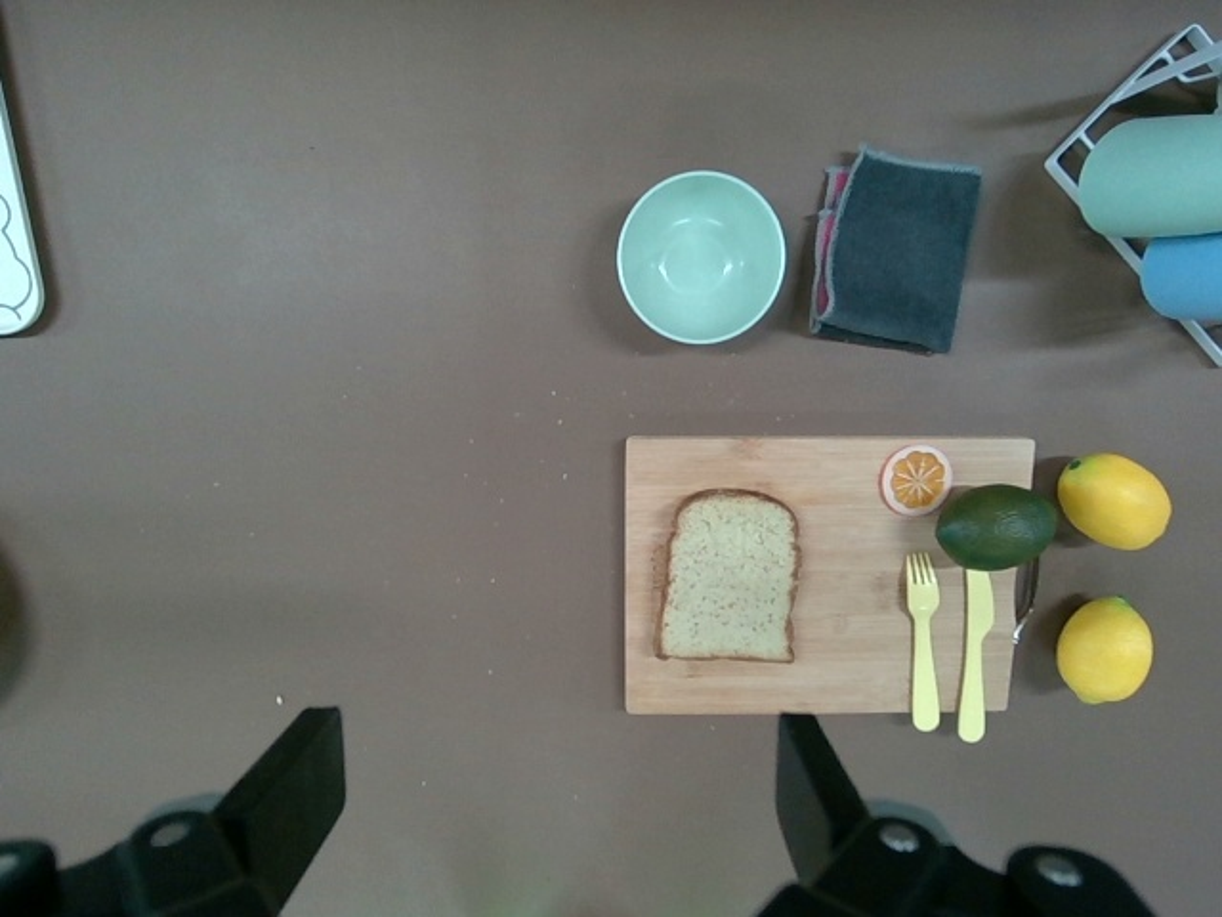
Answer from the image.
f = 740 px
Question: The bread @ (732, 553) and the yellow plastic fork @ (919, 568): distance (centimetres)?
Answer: 15.6 centimetres

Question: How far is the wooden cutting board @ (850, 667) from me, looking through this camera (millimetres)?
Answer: 622 millimetres

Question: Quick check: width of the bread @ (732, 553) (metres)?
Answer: 0.103 metres

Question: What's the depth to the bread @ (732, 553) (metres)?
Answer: 0.585 metres

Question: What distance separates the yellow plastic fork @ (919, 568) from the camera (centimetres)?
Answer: 59.8 centimetres

